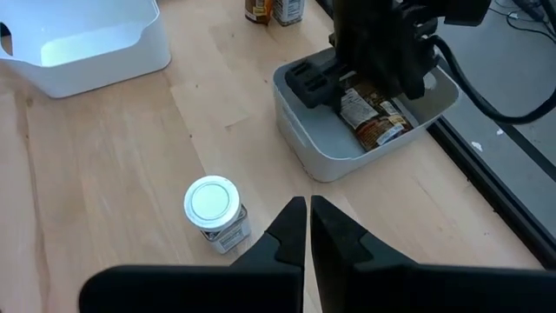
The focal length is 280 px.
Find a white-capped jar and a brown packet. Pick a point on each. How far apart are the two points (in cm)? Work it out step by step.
White-capped jar: pixel (215, 209), depth ≈ 22.2 cm
Brown packet: pixel (371, 114), depth ≈ 36.2 cm
Offset across the image ≈ 19.5 cm
Depth offset = 36.2 − 22.2 = 14.0 cm
Total distance = √(offset across the image² + depth offset²) = √(19.5² + 14.0²) = 24.0 cm
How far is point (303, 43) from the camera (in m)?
0.46
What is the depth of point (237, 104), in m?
0.40
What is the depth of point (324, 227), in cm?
7.8
